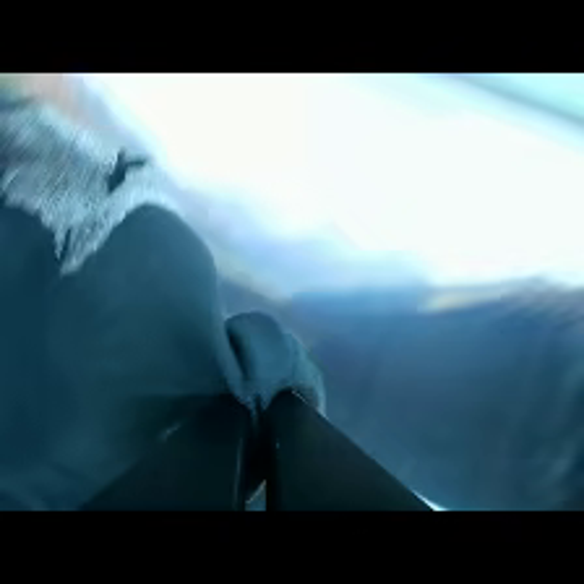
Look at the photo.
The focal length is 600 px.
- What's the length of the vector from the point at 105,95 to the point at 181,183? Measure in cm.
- approximately 19.5 cm
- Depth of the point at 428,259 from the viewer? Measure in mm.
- approximately 729 mm
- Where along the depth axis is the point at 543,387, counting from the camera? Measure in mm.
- approximately 652 mm
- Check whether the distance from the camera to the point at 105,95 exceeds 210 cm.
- no
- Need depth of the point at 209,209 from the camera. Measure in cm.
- approximately 75.8 cm
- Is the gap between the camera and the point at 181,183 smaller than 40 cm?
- no
